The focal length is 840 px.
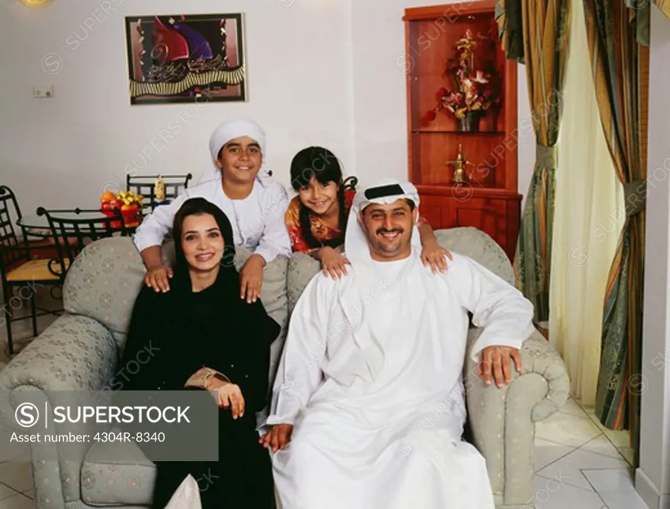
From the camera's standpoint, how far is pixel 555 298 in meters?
4.40

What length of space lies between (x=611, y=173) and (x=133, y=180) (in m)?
4.26

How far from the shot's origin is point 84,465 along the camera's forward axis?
2.61 m

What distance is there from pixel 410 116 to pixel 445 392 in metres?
3.84

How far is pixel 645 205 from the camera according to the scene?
311 centimetres

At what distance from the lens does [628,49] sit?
3.13m

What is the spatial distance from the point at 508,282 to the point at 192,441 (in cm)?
127

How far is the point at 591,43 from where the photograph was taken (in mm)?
3311

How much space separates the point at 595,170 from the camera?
3.94m

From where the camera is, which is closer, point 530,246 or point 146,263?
point 146,263

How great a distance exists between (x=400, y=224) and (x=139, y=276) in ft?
3.31

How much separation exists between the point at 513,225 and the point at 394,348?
3.07m

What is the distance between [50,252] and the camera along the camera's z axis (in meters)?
6.43

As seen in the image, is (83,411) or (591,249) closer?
(83,411)

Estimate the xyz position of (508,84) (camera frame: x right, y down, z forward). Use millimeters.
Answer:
(1149, -1129, 5578)

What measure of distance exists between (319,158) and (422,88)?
3325mm

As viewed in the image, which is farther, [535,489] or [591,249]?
[591,249]

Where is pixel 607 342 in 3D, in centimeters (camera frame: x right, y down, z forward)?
(111, 36, 343)

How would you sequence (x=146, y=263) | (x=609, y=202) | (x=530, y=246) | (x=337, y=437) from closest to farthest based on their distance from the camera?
(x=337, y=437) → (x=146, y=263) → (x=609, y=202) → (x=530, y=246)

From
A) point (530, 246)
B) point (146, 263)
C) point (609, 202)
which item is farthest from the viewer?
point (530, 246)

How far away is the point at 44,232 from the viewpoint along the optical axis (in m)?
5.46

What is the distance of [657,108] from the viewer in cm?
287

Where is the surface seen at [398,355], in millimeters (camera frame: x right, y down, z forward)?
(211, 333, 2781)
